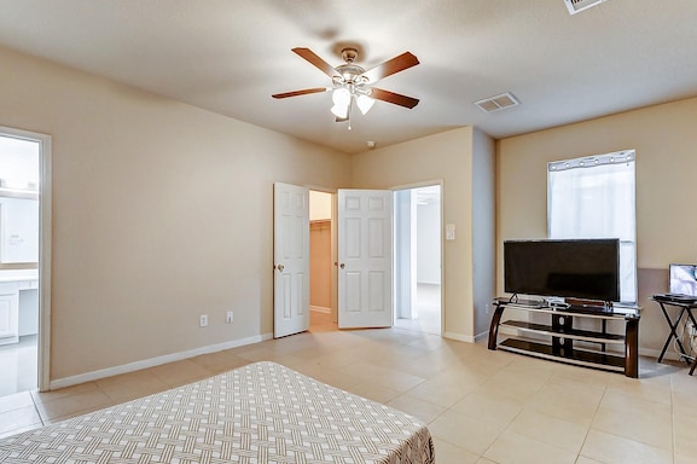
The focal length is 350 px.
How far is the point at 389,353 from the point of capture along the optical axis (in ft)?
13.0

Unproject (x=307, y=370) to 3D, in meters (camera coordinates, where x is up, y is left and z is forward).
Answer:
(-1.35, 0.40, 3.43)

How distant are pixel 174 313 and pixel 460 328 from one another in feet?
11.2

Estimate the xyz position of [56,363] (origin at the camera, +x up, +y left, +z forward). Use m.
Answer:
(-1.10, 2.46, 2.96)

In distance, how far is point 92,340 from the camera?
10.4 feet

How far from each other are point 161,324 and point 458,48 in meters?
3.75

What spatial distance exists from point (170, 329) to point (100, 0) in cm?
288

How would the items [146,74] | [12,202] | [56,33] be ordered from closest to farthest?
[56,33] < [146,74] < [12,202]

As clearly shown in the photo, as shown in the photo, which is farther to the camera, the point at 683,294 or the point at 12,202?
the point at 12,202

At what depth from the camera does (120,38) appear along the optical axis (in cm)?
263

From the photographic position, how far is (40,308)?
9.45 feet

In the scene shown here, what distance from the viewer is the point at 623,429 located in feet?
7.59

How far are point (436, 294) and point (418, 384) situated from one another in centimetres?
569

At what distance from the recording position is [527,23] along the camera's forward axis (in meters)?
2.42

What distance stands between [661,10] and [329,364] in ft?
12.5

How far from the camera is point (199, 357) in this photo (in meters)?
3.81

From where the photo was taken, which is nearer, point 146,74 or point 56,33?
point 56,33

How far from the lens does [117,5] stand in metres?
2.27

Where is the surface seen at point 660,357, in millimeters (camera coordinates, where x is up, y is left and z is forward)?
(-1267, -3159, 3541)

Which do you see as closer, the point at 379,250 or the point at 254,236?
the point at 254,236

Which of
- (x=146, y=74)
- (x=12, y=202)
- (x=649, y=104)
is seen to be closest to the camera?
(x=146, y=74)

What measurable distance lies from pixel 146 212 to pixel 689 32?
15.4 ft

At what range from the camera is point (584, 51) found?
2757mm
